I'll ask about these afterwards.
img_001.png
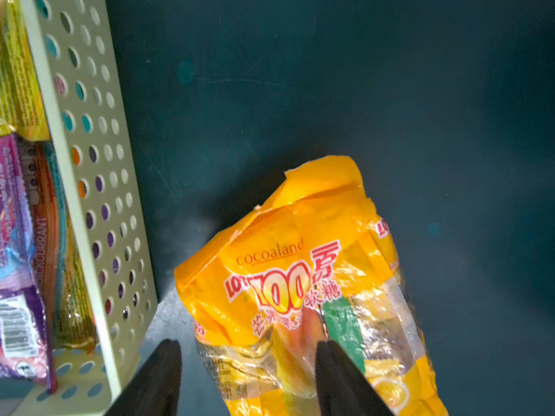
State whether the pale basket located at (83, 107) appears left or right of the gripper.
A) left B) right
A

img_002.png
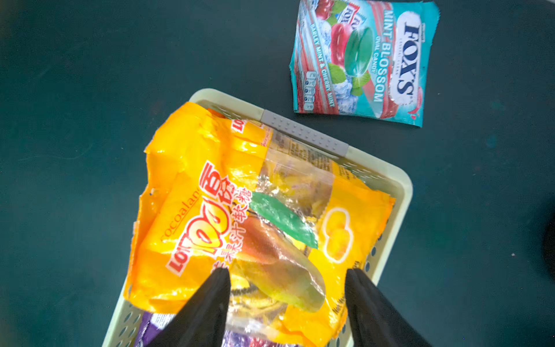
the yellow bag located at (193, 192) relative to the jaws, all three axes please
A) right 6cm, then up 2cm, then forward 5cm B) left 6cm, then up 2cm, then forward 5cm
B

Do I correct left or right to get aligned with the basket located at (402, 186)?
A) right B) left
A

